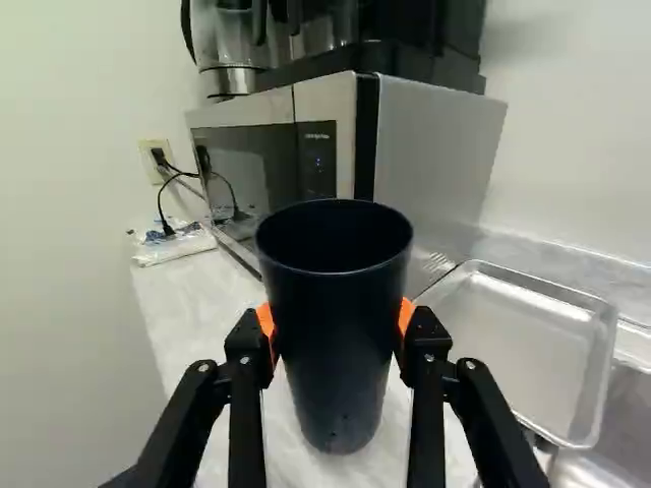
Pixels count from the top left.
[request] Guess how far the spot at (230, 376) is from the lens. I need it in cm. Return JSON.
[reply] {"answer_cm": 11.8}
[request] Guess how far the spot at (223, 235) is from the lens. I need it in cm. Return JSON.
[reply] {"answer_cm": 58.4}
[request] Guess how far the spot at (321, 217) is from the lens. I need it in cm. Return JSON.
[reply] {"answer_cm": 16.3}
